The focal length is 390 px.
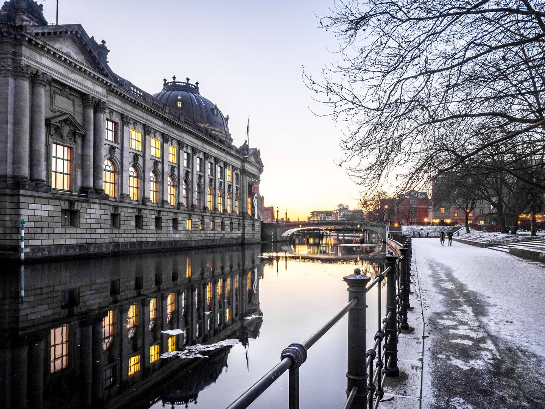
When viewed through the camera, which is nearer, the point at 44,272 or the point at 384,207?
the point at 384,207

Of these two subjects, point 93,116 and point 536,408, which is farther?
point 93,116

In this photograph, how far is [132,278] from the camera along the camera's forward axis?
17047 millimetres

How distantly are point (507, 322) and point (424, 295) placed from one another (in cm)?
332

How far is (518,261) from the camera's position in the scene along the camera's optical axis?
22891 mm

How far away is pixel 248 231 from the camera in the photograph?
6531 cm

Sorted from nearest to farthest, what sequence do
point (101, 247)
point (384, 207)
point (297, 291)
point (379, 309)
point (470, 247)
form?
1. point (379, 309)
2. point (384, 207)
3. point (297, 291)
4. point (101, 247)
5. point (470, 247)

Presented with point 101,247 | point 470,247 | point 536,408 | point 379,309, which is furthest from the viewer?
point 470,247

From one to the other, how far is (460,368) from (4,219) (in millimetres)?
25520

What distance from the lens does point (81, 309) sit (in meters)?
10.7

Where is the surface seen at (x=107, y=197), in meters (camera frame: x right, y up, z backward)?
(-13.08, 0.52, -31.20)

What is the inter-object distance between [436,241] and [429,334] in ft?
191

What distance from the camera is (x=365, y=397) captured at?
319cm

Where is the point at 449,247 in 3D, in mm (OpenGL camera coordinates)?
(19250, -4623, -42781)

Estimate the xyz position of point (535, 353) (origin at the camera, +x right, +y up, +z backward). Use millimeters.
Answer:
(3911, -2216, -5863)

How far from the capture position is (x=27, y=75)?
2434 cm

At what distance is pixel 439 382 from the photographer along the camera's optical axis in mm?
4789

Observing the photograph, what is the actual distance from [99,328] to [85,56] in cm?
2649

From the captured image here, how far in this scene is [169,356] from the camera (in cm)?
733

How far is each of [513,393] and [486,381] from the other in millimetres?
349

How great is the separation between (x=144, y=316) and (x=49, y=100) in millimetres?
22296

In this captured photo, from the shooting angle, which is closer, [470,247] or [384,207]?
[384,207]

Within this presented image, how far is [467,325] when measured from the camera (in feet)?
25.0
